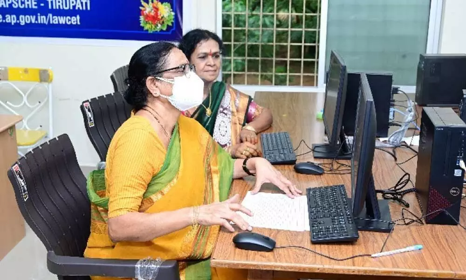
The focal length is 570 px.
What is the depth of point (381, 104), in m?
2.316
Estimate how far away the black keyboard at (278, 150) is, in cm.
239.6
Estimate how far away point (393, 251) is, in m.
1.503
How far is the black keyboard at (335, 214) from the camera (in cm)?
167.4
